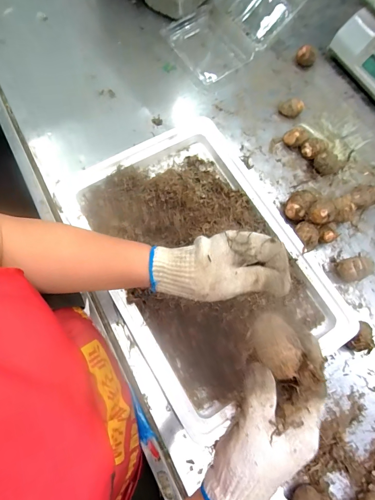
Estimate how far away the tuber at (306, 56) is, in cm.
65.3
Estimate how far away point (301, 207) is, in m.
0.52
